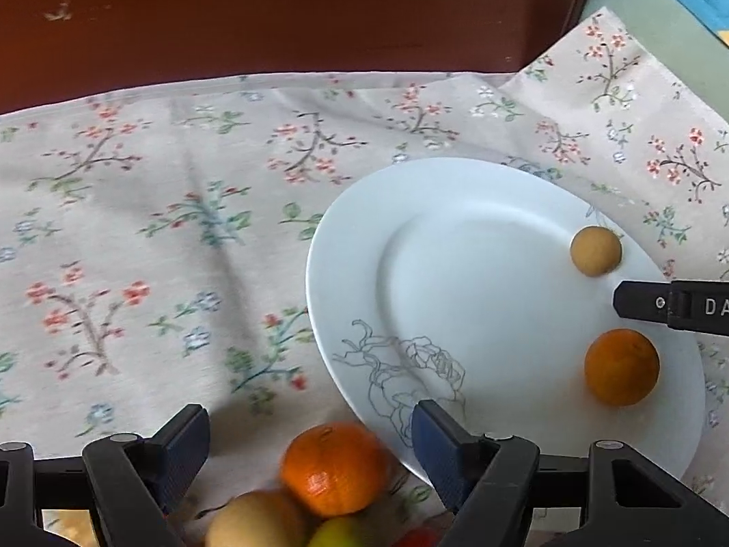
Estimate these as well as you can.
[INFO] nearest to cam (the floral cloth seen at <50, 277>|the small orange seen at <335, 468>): The small orange
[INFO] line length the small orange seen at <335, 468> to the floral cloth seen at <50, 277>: 150 millimeters
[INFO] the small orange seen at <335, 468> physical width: 30 millimeters
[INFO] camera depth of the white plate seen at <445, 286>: 226 millimeters
